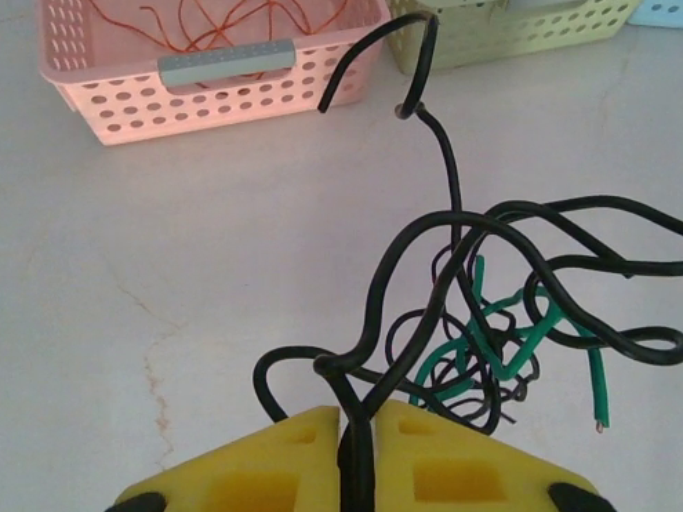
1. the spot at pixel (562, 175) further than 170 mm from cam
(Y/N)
Y
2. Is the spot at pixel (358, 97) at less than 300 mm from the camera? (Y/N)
N
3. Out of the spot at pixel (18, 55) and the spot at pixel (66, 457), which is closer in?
spot at pixel (66, 457)
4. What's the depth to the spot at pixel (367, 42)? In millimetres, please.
328
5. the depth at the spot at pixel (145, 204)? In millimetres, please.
364
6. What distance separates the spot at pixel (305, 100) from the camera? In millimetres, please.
379
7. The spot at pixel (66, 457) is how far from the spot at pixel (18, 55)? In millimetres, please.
297
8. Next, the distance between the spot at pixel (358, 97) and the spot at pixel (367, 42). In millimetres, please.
69
